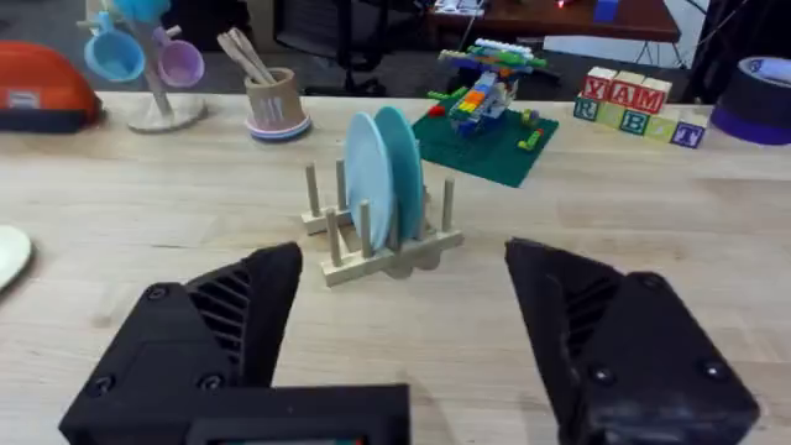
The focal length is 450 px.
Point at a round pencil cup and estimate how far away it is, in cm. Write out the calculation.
Pixel: (278, 115)
Opposite edges: (251, 107), (298, 93)
Size in pixels = sqrt((298 - 251)**2 + (107 - 93)**2) = 49 px
Physical size ~ 5.7 cm
Depth = focal length * physical size / size in pixels = 450 * 5.7 / 49 = 52.3 cm
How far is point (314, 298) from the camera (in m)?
0.364
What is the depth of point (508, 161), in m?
0.510
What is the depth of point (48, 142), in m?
0.554
